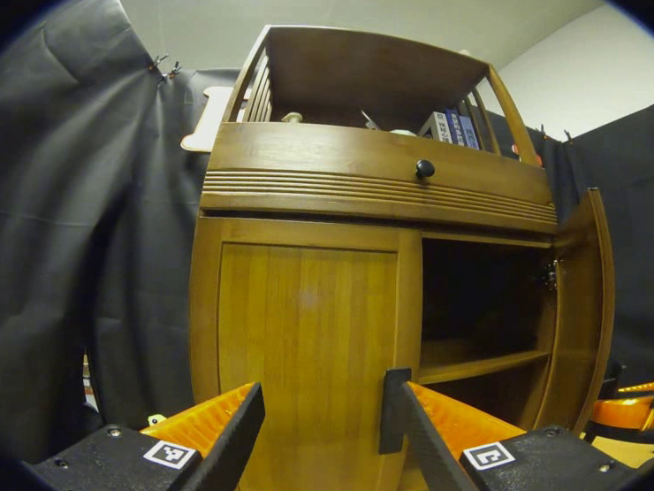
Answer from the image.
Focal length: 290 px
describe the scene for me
A wooden cabinet stands in front of the camera, with its right door swung open and the left one shut. A few items sit in the open space at the top, and black sheeting hangs on both sides. Two gripper fingers with orange parts and printed markers reach in from the bottom.
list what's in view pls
A wooden cabinet with a drawer and doors, some book-like items and other small things on top, black sheeting, and the gripper's fingers.
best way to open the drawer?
Grip the round black knob and pull straight out.
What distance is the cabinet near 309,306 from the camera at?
11 inches
